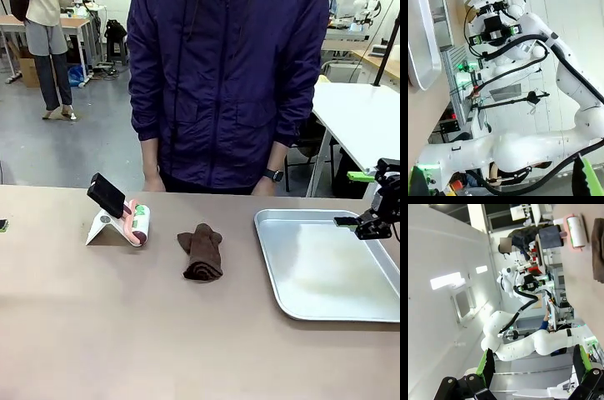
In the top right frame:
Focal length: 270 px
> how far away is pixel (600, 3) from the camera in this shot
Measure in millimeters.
approx. 3210 mm
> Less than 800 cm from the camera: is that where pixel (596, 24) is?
yes
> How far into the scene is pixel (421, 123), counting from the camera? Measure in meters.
approx. 0.685 m
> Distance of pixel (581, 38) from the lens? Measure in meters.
approx. 3.339 m
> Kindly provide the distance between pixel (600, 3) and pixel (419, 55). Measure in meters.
approx. 3.076 m
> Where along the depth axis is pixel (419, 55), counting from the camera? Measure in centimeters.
approx. 76.2 cm
